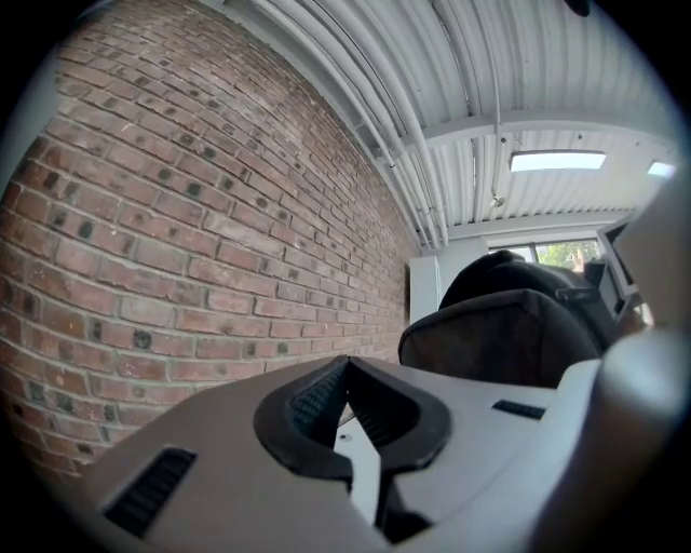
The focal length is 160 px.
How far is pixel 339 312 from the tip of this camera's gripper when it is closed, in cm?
60.9

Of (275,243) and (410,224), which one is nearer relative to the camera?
(275,243)

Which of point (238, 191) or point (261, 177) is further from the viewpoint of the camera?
point (261, 177)

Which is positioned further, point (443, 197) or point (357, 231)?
point (443, 197)

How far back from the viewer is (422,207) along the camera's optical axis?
165.3cm

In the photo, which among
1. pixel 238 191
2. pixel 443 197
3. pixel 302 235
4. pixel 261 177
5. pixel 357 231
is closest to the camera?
pixel 238 191

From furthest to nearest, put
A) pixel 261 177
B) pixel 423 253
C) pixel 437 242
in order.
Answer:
pixel 423 253 > pixel 437 242 > pixel 261 177

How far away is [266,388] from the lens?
6.5 centimetres

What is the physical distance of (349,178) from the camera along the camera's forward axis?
87.4 cm

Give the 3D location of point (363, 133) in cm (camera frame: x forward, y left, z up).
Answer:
(108.0, -15.8, 118.2)

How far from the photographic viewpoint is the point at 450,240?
254.2 centimetres

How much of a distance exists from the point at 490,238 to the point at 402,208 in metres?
1.808

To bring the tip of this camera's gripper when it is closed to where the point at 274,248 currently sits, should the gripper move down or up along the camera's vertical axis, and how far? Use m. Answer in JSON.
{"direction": "up", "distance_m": 0.139}

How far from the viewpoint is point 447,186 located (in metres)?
1.710

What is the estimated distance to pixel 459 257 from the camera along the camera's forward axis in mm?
2394

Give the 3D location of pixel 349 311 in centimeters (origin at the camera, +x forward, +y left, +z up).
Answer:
(77.0, -2.5, -16.7)

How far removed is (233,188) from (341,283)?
546 mm

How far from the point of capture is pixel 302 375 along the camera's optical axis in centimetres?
7.9

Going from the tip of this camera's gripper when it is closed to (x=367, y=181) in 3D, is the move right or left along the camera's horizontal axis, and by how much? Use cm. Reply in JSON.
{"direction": "right", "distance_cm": 16.4}

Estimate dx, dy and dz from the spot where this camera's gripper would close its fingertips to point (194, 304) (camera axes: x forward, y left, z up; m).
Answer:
(0.175, 0.340, -0.007)

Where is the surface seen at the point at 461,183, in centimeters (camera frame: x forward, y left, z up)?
(160.8, -146.3, 117.1)

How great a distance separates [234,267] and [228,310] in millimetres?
110

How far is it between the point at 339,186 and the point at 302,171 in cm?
25.2

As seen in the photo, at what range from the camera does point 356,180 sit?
951 millimetres

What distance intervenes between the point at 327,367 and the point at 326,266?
584 millimetres

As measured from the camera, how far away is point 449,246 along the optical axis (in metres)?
2.528

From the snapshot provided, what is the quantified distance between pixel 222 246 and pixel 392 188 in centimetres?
163.4
